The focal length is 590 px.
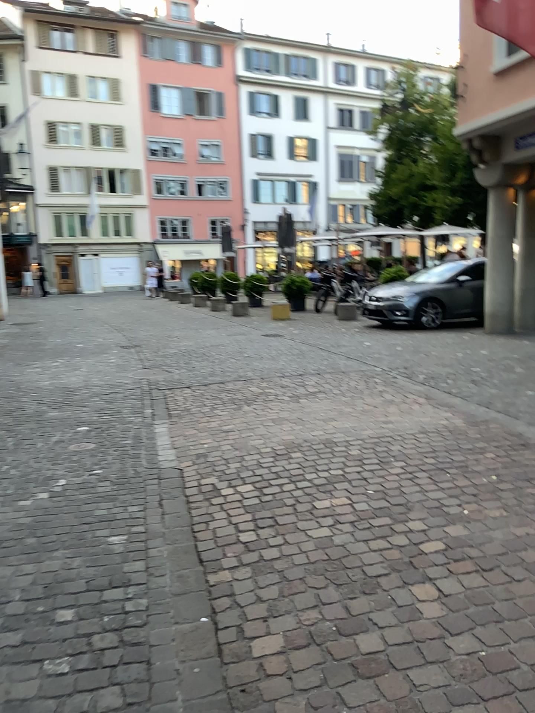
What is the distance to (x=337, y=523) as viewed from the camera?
3.01 meters

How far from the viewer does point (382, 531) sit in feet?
9.41

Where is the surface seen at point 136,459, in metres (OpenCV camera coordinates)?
(-0.95, 0.81, 4.33)

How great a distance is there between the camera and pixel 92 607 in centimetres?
241

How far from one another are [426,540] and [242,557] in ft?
2.82

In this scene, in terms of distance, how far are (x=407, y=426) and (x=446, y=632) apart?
2.68m

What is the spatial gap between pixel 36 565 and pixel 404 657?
1.73 metres

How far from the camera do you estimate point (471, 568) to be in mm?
2475

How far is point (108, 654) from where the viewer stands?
211 cm

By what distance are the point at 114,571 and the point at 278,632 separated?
0.91 metres

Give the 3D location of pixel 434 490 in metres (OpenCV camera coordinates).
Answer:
(0.95, 0.80, 3.33)

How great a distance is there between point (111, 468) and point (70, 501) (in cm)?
62

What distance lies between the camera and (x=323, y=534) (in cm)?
290

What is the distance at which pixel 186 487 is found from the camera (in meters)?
3.74

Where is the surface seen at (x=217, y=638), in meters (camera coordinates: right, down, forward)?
(-0.18, 1.07, 2.18)

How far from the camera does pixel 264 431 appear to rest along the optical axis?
188 inches

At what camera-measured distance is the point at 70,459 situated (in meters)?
4.35
